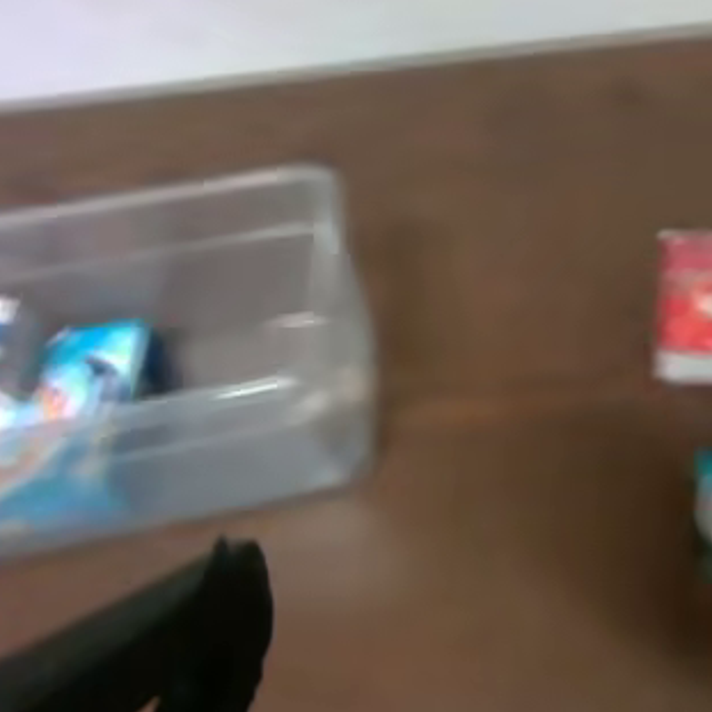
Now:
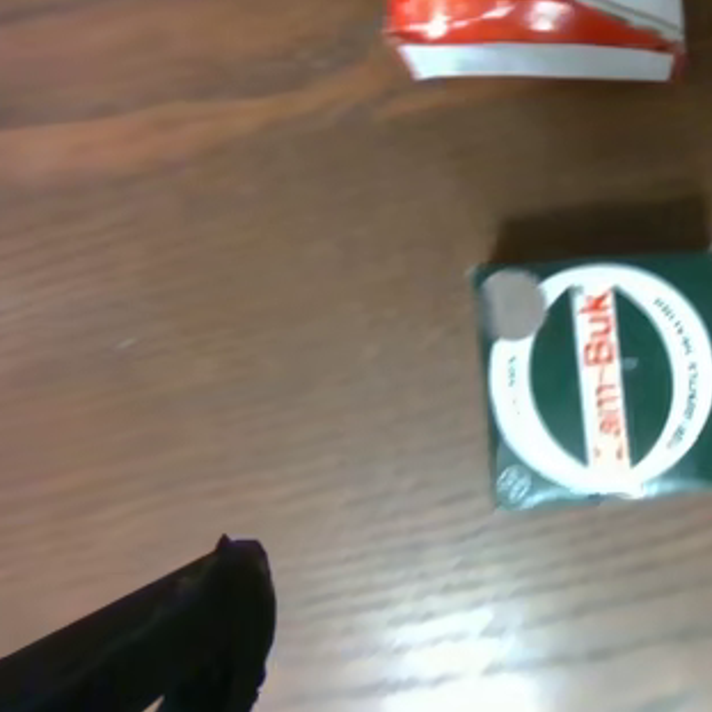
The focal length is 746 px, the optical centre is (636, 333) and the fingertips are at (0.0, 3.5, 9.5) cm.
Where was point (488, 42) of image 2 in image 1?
[703, 351]
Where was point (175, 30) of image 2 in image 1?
[535, 361]
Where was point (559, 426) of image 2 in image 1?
out of view
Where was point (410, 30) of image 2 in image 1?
[665, 344]
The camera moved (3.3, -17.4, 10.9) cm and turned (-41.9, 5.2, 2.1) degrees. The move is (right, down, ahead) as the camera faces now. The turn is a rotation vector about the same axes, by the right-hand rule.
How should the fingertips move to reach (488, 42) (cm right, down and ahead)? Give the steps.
Same point in image 1: (703, 351)
Lens distortion: small
Corrected for the turn = (703, 351) rotated by (41.9, -5.2, -2.1) degrees = (630, -305)
Parallax in y = -305 - 42 = -347 px
Pixels from centre = -305 - 333 = -638 px
Depth = (focal length * move down - pixels from centre * move ahead) / parallax = (746 * (-17.4) - (-638) * 10.9) / (-347) = (-12980.4 - (-6954.2)) / (-347) = -6026.2 / (-347) = 17.4 cm
Right of the camera = (x - centre x) * depth / focal length = (488 - 636) * 17.4 / 746 = -3.5 cm
Down from the camera = (y - centre y) * depth / focal length = (42 - 333) * 17.4 / 746 = -6.8 cm
From the fingertips = (right, down, depth) - fingertips = (-3.5, -6.8, 17.4) - (0.0, 3.5, 9.5) = (-3.5, -10.3, 7.9) cm
Is that point where the fingertips would close? no
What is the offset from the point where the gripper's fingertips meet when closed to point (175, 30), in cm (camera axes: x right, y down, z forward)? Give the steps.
Same point in image 1: (535, 361)
Lens distortion: small
Corrected for the turn = (535, 361) rotated by (41.9, -5.2, -2.1) degrees = (409, -287)
Parallax in y = -287 - 30 = -317 px
Pixels from centre = -287 - 333 = -620 px
Depth = (focal length * move down - pixels from centre * move ahead) / parallax = (746 * (-17.4) - (-620) * 10.9) / (-317) = (-12980.4 - (-6758)) / (-317) = -6222.4 / (-317) = 19.6 cm
Right of the camera: about -12.3 cm
Down from the camera: about -8.1 cm
From the fingertips = (right, down, depth) - fingertips = (-12.3, -8.1, 19.6) - (0.0, 3.5, 9.5) = (-12.3, -11.6, 10.1) cm
Is that point where the fingertips would close? no
